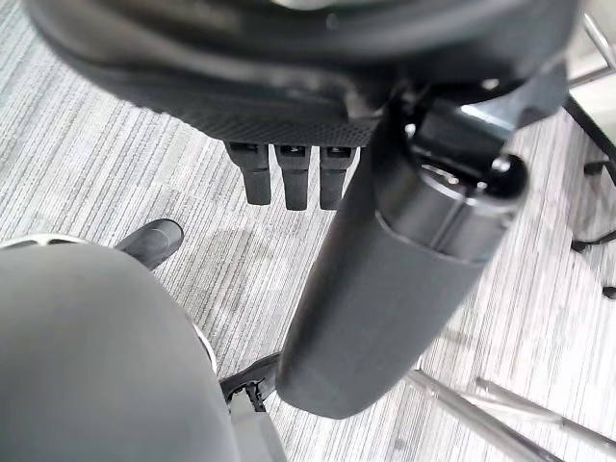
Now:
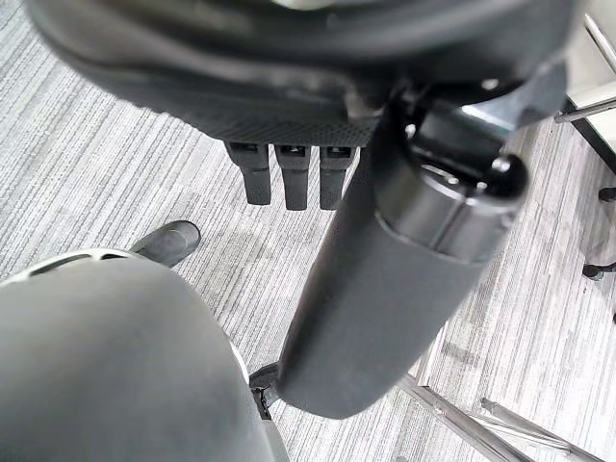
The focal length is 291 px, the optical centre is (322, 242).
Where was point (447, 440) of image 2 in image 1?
[443, 421]
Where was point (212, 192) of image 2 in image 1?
[192, 188]
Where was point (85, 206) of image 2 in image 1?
[61, 210]
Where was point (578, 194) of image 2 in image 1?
[564, 170]
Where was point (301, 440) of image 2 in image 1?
[300, 429]
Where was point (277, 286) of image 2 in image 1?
[270, 282]
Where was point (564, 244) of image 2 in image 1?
[551, 221]
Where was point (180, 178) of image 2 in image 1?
[157, 176]
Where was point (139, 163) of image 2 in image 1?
[113, 162]
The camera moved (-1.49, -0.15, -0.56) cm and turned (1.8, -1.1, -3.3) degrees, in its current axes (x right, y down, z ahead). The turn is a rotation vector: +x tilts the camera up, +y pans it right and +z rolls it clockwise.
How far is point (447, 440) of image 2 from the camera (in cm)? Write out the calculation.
Match in image 1: (443, 421)
Lens distortion: small
Corrected for the turn = (443, 421) rotated by (-1.8, 1.1, 3.3) degrees = (441, 442)
Disparity in x = 441 - 447 = -6 px, too small to triangulate
Estimated depth ≈ 73.5 cm
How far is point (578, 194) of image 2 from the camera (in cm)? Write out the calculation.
Match in image 1: (564, 170)
Lens distortion: small
Corrected for the turn = (564, 170) rotated by (-1.8, 1.1, 3.3) degrees = (576, 193)
Disparity in x = 576 - 578 = -2 px, too small to triangulate
Estimated depth ≈ 104.9 cm
